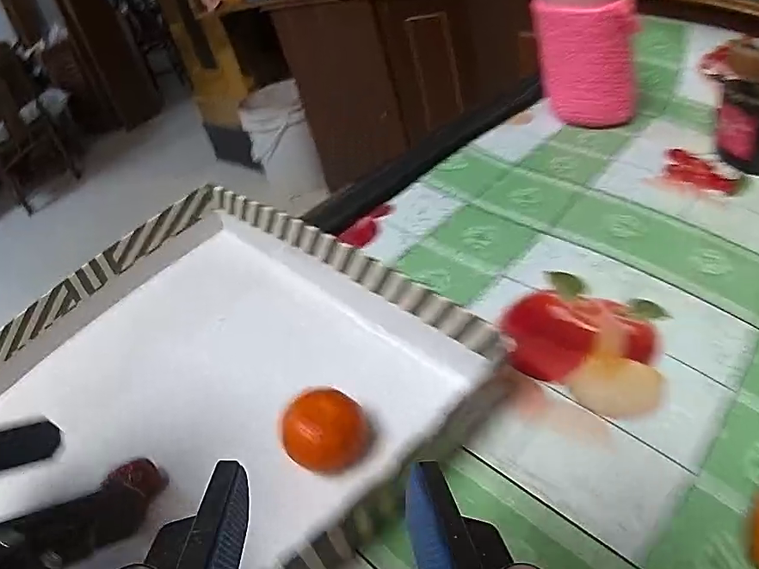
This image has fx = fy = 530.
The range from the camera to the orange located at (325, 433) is 19.3cm.
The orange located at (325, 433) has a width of 3.4cm.
